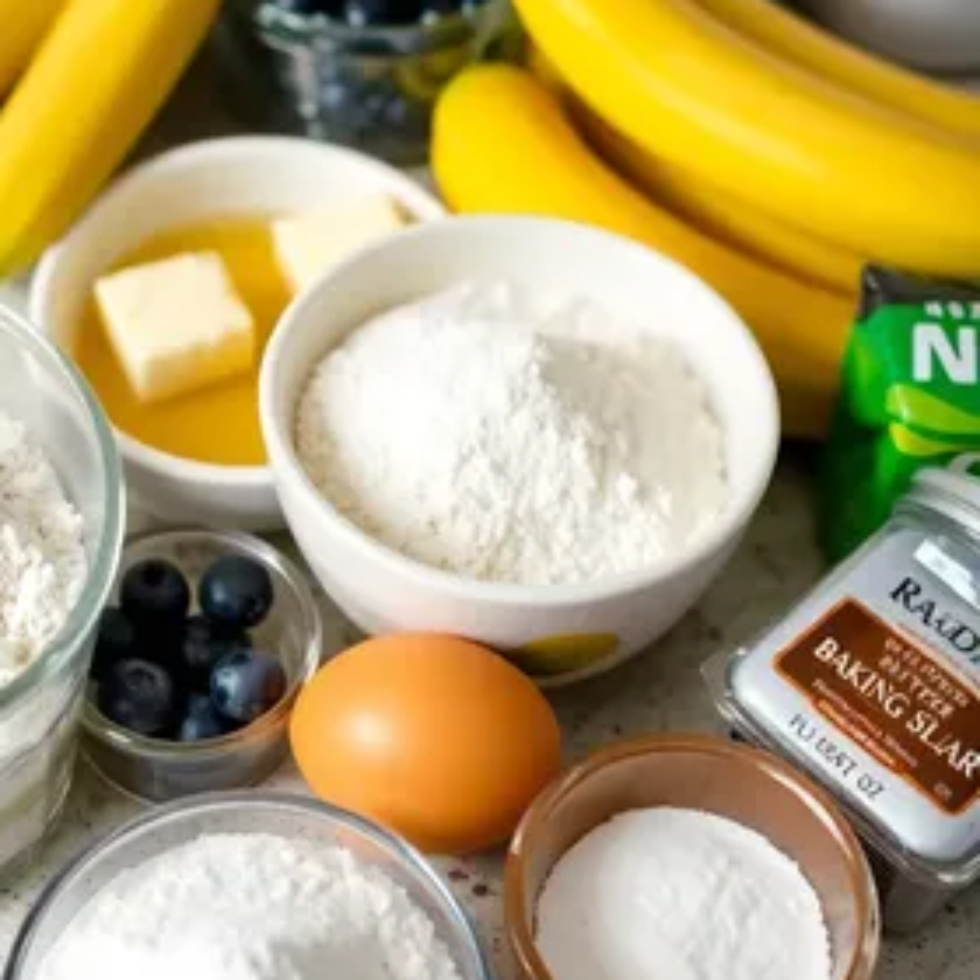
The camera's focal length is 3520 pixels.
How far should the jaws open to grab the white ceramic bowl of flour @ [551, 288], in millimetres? Roughly 115 mm.
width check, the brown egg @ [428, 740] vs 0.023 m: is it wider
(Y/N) Y
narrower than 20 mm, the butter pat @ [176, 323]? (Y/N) N
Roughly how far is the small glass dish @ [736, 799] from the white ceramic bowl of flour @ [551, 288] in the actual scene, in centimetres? Estimated: 14 cm.
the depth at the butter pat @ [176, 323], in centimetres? Looks like 83 cm.
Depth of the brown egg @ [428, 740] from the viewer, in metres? The depth is 0.73 m.
